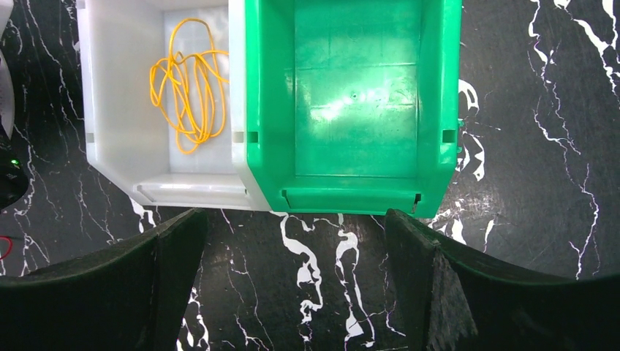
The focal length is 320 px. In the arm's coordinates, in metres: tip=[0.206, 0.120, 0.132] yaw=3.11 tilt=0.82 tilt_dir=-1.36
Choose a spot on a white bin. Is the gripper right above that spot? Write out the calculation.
White bin: pixel (110, 146)
Where the gripper would land: (324, 194)
Gap right in the image ≈ -0.152 m
Gap up in the image ≈ 0.035 m
Image right, in the arm's axes = (cos(yaw), sin(yaw)) = (cos(3.11), sin(3.11)) = (-1.000, 0.032)
Image up, in the arm's axes = (-sin(yaw), cos(yaw)) = (-0.032, -1.000)
Move = gap right · image right + gap up · image up = -0.152 · (-1.000, 0.032) + 0.035 · (-0.032, -1.000) = (0.151, -0.040) m
Goal = tip + move = (0.206, 0.120) + (0.151, -0.040) = (0.357, 0.080) m
Length of the move = √(0.151² + (-0.040)²) = 0.156 m
Lined up (within 0.02 m)? 0.156 ≥ 0.02, so no
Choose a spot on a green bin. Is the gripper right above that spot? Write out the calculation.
Green bin: pixel (358, 183)
Where the gripper would land: (324, 194)
Gap right in the image ≈ 0.022 m
Gap up in the image ≈ 0.007 m
Image right, in the arm's axes = (cos(yaw), sin(yaw)) = (cos(3.11), sin(3.11)) = (-1.000, 0.032)
Image up, in the arm's axes = (-sin(yaw), cos(yaw)) = (-0.032, -1.000)
Move = gap right · image right + gap up · image up = 0.022 · (-1.000, 0.032) + 0.007 · (-0.032, -1.000) = (-0.022, -0.006) m
Goal = tip + move = (0.206, 0.120) + (-0.022, -0.006) = (0.184, 0.114) m
Length of the move = √((-0.022)² + (-0.006)²) = 0.023 m
Lined up (within 0.02 m)? 0.023 ≥ 0.02, so no
